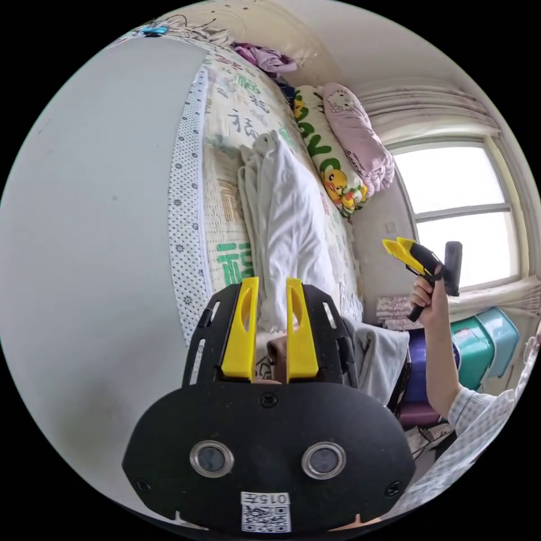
1. Is the separation between point (197, 290) and the camera under 20 cm? Answer yes or no.
Yes.
2. Which of the two, point (262, 241) or point (299, 144), is further from the camera?
Point (299, 144).
3. Camera-wise, point (272, 305) or point (351, 199), which is closer?
Point (272, 305).
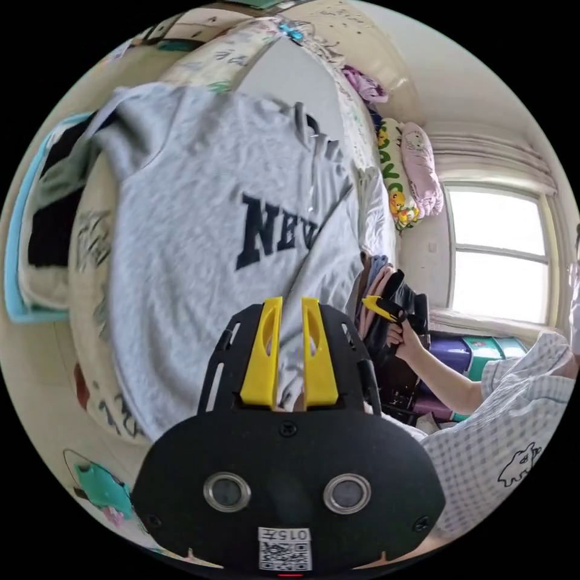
4. Is the separation between point (418, 286) and the camera under 300 cm? Answer yes or no.
Yes.
5. Which of the two, point (295, 229) or point (338, 352), is further from the camera?
Point (295, 229).
6. Camera-wise, point (170, 388) or point (339, 379), which is closer?
Point (339, 379).
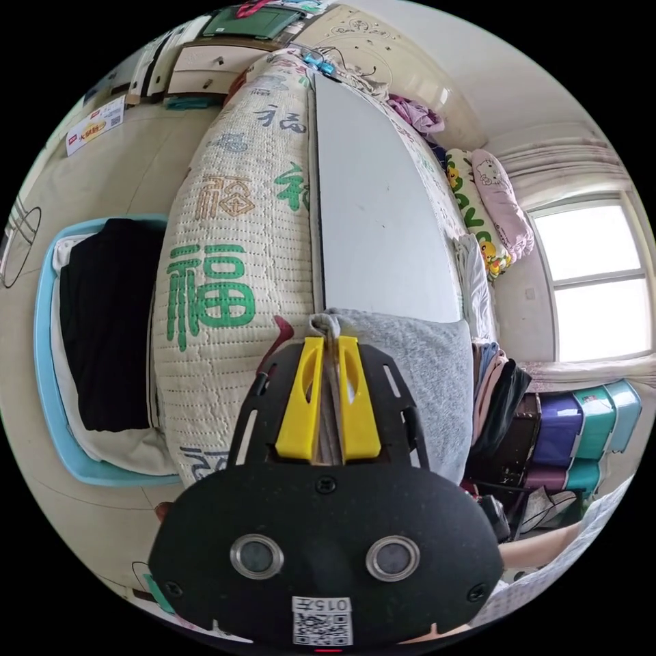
7. Is the separation between point (420, 204) and the camera under 20 cm? Answer yes or no.
No.
8. Which of the two, point (278, 444) or point (334, 231), is further from the camera?
Point (334, 231).
9. Camera-wise, point (319, 193) or point (178, 338), which is closer?
Point (178, 338).
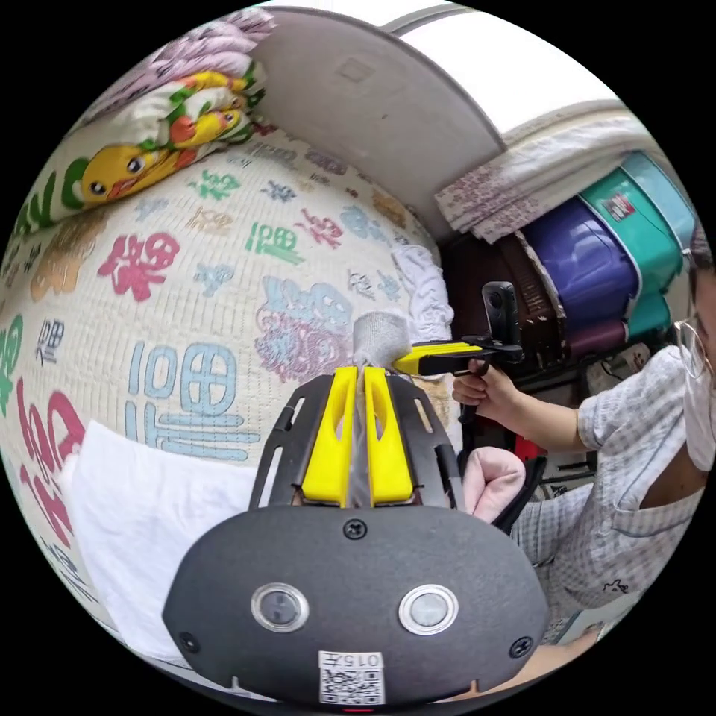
10. Is the separation between point (421, 512) and the camera under 7 cm? Answer yes or no.
Yes.
11. Which of the two, point (482, 386) or point (434, 514), is further from the camera?
Point (482, 386).
